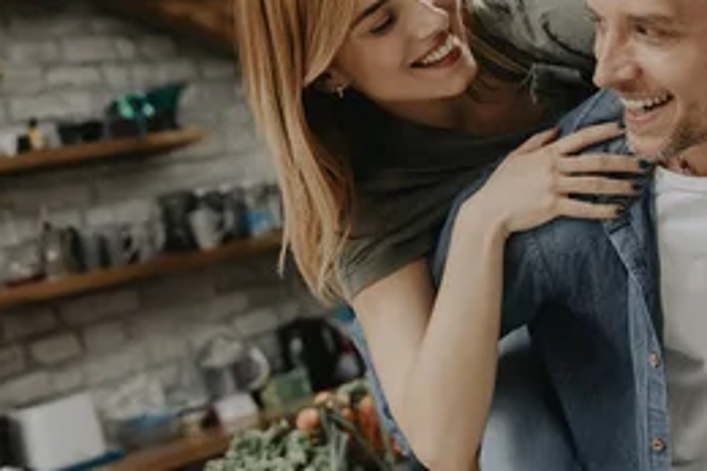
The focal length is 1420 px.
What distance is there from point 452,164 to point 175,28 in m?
4.27

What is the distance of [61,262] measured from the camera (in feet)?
17.0

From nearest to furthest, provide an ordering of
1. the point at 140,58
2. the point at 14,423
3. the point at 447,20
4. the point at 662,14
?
the point at 662,14 → the point at 447,20 → the point at 14,423 → the point at 140,58

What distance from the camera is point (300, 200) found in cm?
166

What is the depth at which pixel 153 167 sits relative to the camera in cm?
583

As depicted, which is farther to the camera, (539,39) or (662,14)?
(539,39)

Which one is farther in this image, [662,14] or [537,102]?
[537,102]

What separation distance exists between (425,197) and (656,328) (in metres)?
0.33

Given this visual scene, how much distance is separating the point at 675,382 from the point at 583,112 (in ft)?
1.08

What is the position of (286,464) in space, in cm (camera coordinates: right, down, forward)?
(-13, 43, 268)

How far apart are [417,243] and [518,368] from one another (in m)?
0.23

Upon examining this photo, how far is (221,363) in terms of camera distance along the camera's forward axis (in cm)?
562

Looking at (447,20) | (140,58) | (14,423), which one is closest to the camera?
(447,20)

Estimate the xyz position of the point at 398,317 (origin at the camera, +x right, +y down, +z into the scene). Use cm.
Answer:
(5, 9, 164)

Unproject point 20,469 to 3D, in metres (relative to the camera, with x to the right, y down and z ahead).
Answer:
(-1.14, 0.80, 4.84)

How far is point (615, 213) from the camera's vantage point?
5.04ft

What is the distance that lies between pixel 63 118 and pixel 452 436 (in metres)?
4.22

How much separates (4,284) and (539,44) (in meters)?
3.68

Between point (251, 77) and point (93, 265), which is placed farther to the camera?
point (93, 265)

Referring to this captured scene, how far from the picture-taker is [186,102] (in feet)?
19.8

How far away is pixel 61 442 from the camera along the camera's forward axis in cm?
487

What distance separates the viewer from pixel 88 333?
18.1 feet

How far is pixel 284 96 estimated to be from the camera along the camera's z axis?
1.68m
